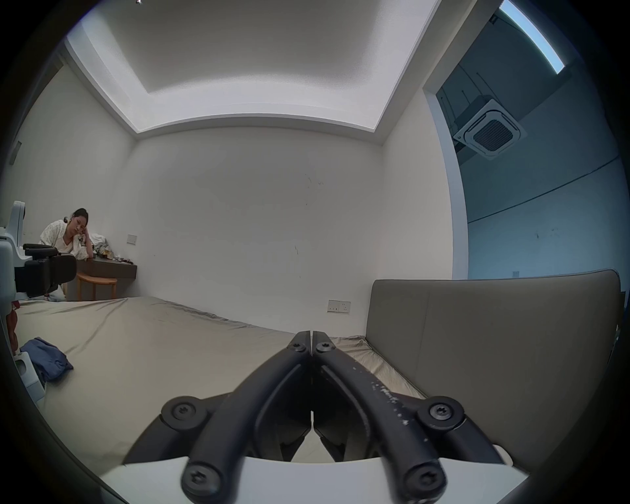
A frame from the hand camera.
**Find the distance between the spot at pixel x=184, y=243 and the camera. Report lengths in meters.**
1.399 m.

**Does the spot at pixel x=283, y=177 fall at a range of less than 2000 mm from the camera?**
Yes.

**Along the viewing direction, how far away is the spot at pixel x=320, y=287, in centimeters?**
144.6 cm.

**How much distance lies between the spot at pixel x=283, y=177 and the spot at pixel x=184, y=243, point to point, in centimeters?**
106.7 cm.

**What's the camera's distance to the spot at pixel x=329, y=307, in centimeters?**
143.0 cm.

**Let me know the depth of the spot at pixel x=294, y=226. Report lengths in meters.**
1.494 m.

